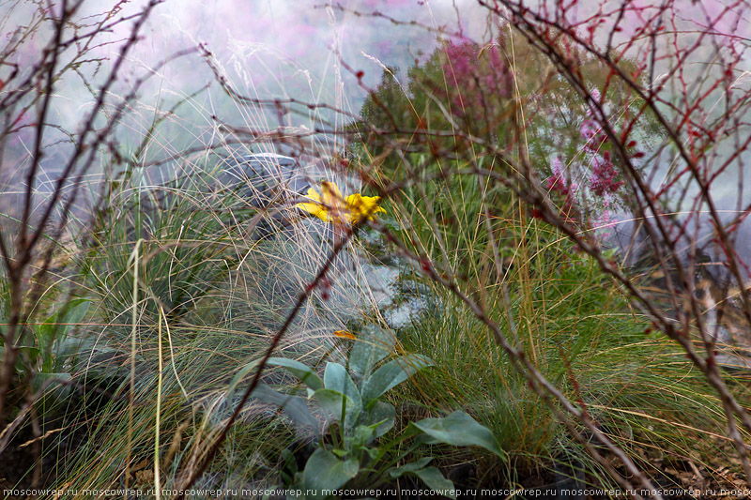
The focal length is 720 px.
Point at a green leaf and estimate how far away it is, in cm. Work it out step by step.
Location: (460, 432)
Endpoints: (412, 422), (505, 453)
Apparent size = sqrt((505 - 412)**2 + (453 - 422)**2) = 98 px
Real size ~ 8.5 cm
Distance from the camera = focal length * real size / apparent size = 720 * 8.5 / 98 = 62.4 cm
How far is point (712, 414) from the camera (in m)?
0.816
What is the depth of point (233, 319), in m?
0.902
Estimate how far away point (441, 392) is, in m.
0.751
